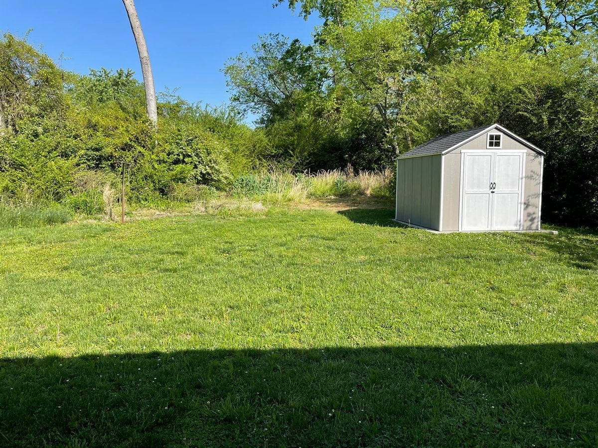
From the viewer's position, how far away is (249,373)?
2.90m

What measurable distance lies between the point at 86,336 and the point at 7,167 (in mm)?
9742

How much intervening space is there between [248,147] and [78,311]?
16.3m

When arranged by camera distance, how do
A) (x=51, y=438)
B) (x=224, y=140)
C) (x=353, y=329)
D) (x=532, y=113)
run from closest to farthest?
(x=51, y=438) → (x=353, y=329) → (x=532, y=113) → (x=224, y=140)

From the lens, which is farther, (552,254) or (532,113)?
(532,113)

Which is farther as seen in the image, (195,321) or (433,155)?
(433,155)

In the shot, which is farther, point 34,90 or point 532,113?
point 34,90

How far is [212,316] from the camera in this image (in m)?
3.96

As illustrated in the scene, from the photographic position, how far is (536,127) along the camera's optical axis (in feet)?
36.1

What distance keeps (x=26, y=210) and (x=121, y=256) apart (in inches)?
190

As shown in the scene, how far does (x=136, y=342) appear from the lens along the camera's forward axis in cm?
339

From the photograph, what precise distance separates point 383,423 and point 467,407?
0.56m

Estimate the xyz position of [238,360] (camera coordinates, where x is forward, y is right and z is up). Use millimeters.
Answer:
(3086, -458, -1041)

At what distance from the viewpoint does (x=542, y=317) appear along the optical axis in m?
3.90

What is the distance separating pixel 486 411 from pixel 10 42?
17475 millimetres

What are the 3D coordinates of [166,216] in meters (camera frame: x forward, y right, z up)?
(11.36, -3.73, 0.22)

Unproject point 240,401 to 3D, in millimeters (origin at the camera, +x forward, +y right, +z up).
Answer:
(2561, -368, -1126)

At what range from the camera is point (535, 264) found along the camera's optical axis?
6.04 meters

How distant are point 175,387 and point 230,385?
365 millimetres

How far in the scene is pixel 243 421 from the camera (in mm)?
2365

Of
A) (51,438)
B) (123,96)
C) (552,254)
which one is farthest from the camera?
(123,96)

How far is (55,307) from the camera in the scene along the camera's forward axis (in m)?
4.17

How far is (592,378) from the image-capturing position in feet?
9.14
